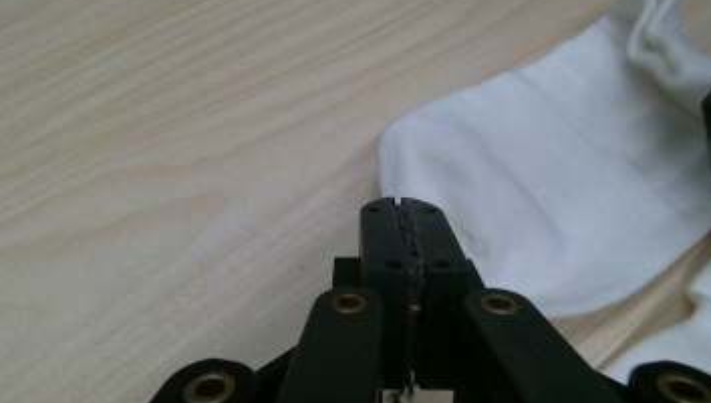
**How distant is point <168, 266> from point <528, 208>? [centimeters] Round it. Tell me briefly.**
~10 centimetres

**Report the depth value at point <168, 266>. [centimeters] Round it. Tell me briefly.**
About 12 centimetres.

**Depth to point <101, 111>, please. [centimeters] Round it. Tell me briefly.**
I'd say 15 centimetres.

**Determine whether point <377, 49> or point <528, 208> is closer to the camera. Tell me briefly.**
Should be point <528, 208>.

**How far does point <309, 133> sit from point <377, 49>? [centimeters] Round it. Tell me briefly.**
Best guess: 5 centimetres.

